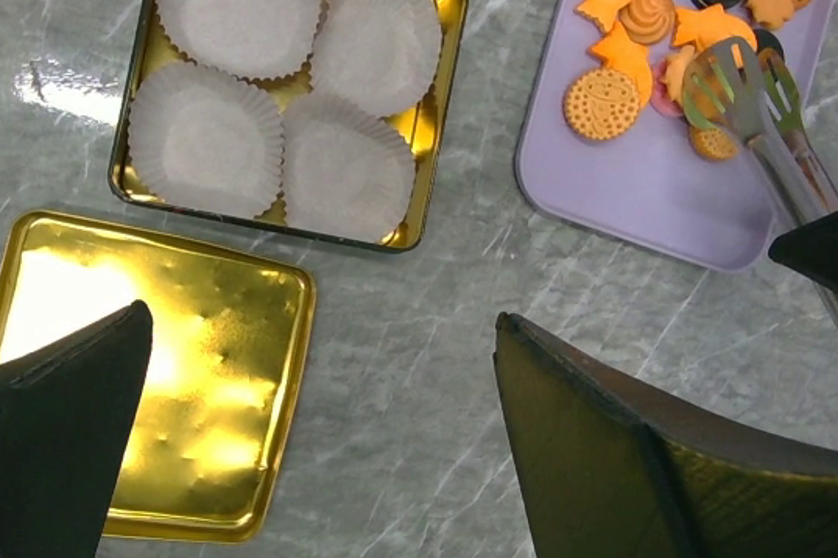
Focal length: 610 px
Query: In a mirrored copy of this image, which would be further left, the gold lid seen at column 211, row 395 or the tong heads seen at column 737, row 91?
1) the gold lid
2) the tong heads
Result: 2
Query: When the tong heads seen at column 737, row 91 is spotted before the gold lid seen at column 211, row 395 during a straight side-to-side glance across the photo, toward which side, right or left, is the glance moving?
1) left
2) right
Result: 1
